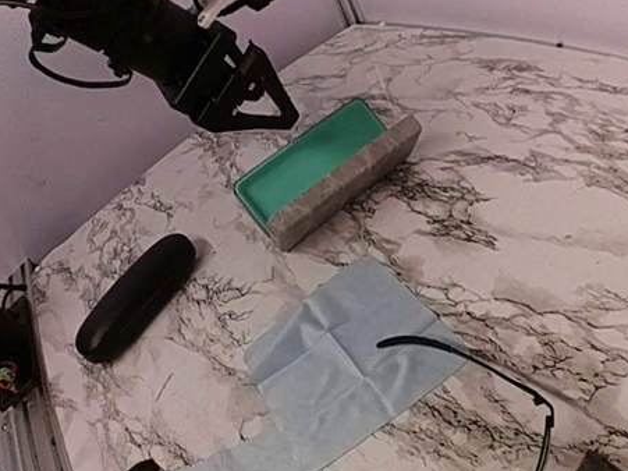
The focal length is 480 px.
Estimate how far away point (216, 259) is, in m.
0.465
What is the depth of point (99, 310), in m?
0.419
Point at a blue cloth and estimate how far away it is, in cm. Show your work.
Location: (330, 388)
Edges: (271, 414), (421, 305)
Apparent size = √((421 - 271)² + (414 - 305)²) = 185 px
Physical size ≈ 13.2 cm
Depth = focal length · physical size / apparent size = 480 · 13.2 / 185 = 34.2 cm
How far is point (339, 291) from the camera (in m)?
0.381
